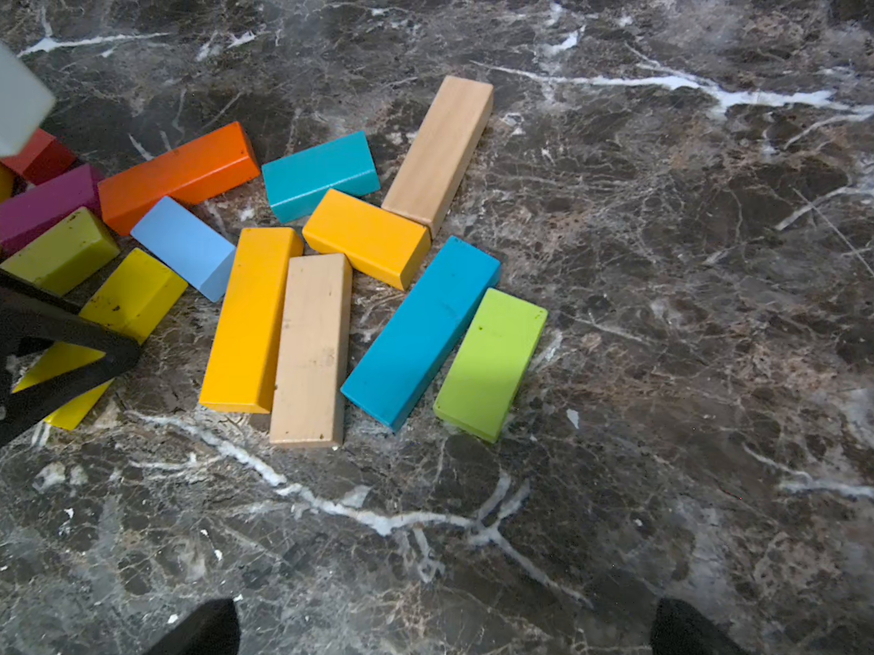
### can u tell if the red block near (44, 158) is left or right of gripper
left

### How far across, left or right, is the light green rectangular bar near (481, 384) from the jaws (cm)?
right 1.6

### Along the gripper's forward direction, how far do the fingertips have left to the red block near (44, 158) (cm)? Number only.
22.6

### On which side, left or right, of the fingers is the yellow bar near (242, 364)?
left

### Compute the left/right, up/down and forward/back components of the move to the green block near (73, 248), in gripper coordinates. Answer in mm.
left 207, up 46, forward 175

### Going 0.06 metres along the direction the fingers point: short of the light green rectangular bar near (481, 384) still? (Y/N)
Y.

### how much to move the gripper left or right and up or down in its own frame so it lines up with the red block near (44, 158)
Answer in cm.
left 25.0, up 8.8

